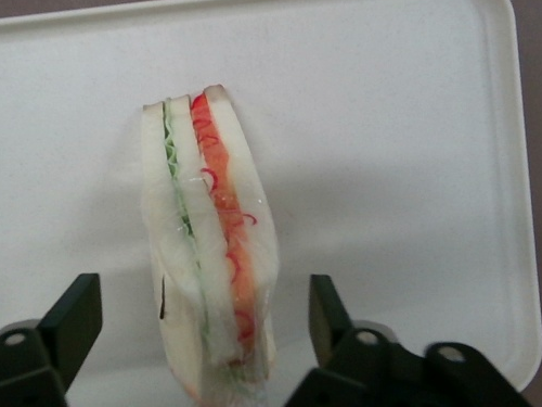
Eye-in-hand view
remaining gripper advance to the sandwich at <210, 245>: 8 mm
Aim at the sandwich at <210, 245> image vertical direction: Up
